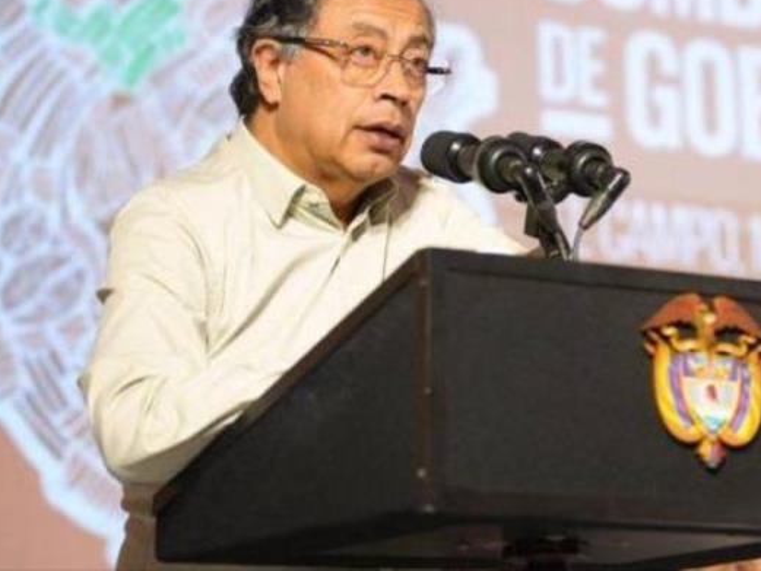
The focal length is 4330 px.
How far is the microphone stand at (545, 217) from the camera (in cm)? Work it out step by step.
Opposite edges: (527, 163), (564, 260)
Physical size parallel to the image plane ~ 9.7 cm
Size in the image = sqrt((564 - 527)**2 + (260 - 163)**2) = 104 px
Depth = focal length * physical size / size in the image = 4330 * 9.7 / 104 = 403.9 cm
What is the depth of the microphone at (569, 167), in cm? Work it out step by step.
Opposite edges: (508, 135), (629, 182)
Physical size parallel to the image plane ~ 12.4 cm
Size in the image = sqrt((629 - 508)**2 + (182 - 135)**2) = 130 px
Depth = focal length * physical size / size in the image = 4330 * 12.4 / 130 = 413.0 cm
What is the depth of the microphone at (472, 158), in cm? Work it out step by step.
Opposite edges: (421, 148), (515, 169)
Physical size parallel to the image plane ~ 9.3 cm
Size in the image = sqrt((515 - 421)**2 + (169 - 148)**2) = 96 px
Depth = focal length * physical size / size in the image = 4330 * 9.3 / 96 = 419.5 cm
